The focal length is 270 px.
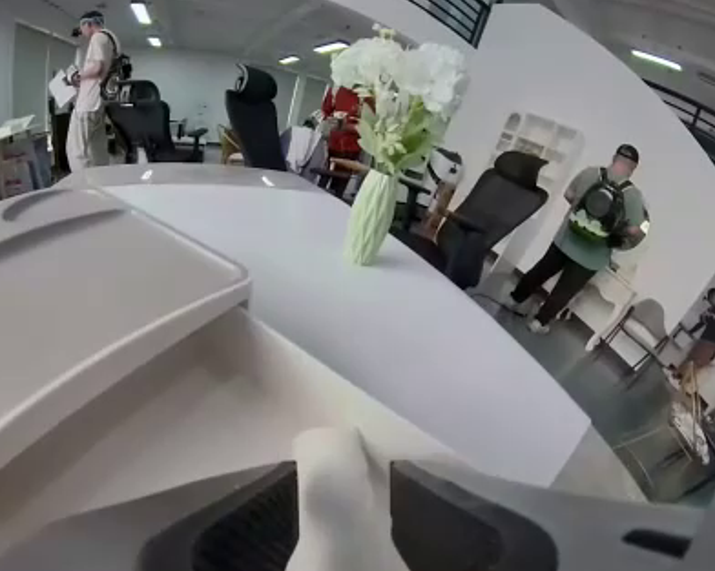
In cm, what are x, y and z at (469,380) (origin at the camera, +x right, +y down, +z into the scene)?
(10.7, 8.7, 23.8)

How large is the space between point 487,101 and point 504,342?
4532mm

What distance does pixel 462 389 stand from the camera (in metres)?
0.224

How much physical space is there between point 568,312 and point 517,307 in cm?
86.8

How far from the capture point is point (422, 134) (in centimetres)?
28.3

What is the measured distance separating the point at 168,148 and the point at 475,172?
11.875 feet

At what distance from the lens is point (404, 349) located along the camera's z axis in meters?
0.250

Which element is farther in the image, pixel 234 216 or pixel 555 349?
pixel 555 349

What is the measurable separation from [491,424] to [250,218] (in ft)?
1.419

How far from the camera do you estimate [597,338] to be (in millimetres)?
2258

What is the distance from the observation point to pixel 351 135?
2.443 metres

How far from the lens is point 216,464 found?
11.8 cm

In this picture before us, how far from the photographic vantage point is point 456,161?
3.696 m

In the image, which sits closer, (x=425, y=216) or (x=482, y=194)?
(x=482, y=194)

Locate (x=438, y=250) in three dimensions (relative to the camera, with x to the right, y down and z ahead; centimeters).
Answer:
(46.8, -20.7, 157.8)

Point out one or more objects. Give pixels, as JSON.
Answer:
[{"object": "lid", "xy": [24, 323]}]

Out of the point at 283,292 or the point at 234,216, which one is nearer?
the point at 283,292

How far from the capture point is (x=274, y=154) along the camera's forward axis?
1500mm
